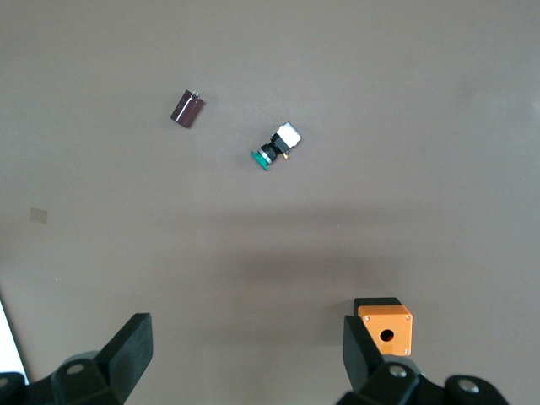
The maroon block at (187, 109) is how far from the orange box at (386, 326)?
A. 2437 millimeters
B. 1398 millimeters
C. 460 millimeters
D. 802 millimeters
C. 460 millimeters
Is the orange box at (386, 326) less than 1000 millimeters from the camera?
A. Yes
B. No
A. Yes
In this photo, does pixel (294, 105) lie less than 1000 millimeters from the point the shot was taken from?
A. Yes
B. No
A. Yes
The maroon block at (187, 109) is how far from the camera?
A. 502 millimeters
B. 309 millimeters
A. 502 millimeters
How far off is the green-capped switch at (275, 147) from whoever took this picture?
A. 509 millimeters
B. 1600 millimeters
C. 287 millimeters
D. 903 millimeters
A. 509 millimeters
